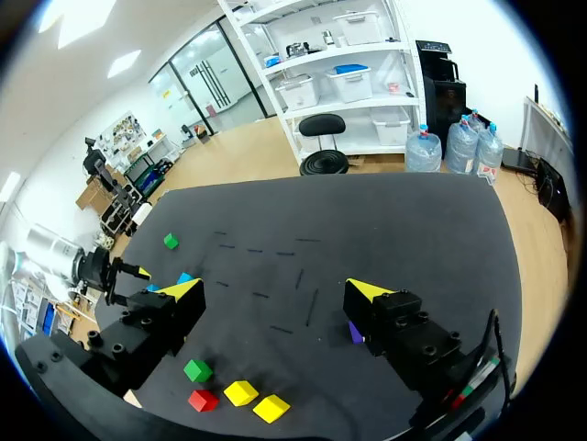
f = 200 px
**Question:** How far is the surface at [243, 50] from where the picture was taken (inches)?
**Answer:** The surface at [243, 50] sits about 97 in away.

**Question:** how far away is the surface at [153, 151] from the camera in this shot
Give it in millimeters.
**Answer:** The depth is 4126 mm.

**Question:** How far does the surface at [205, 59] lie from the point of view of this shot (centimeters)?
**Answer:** Maybe 274 cm.

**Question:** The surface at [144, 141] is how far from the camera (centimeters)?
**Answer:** Somewhere near 418 cm.

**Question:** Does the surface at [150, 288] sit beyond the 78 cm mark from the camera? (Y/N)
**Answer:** N

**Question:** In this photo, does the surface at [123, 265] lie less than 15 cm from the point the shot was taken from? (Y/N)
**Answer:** N

